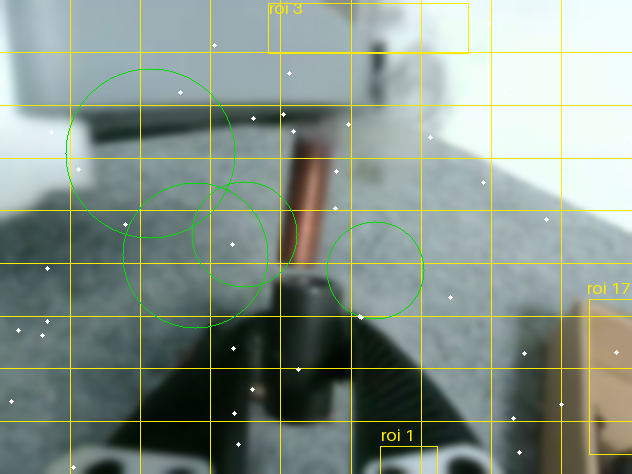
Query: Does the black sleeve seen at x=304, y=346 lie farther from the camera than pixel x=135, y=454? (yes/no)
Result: yes
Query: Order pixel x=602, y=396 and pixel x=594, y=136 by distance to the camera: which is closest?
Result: pixel x=602, y=396
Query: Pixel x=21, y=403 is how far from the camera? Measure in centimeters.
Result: 17.8
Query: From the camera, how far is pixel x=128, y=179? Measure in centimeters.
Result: 29.0
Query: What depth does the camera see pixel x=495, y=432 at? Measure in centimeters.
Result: 22.4
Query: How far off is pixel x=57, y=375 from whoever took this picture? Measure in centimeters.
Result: 19.0
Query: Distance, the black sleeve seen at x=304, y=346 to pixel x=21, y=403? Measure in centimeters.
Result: 13.8
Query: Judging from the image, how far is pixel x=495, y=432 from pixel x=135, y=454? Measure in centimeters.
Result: 20.2
